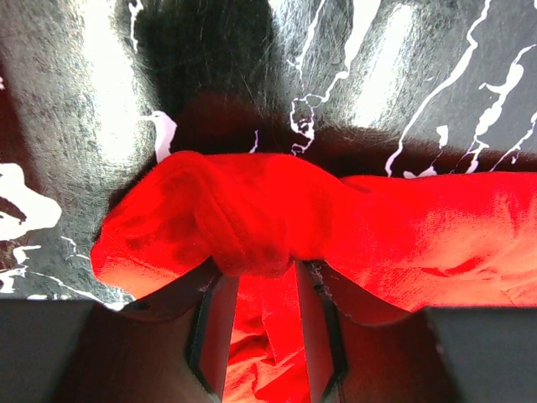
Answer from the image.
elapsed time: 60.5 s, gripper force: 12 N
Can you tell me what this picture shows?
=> A two-fingered gripper is pinching a bright red piece of fabric that lies on a shiny black surface with irregular white streaks and splotches.
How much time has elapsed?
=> 60.5 s have elapsed.
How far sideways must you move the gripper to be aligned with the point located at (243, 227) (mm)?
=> left by 7 mm
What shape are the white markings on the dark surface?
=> They are irregular, like thin wavy streaks and splotches.
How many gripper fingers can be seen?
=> Two gripper fingers can be seen.
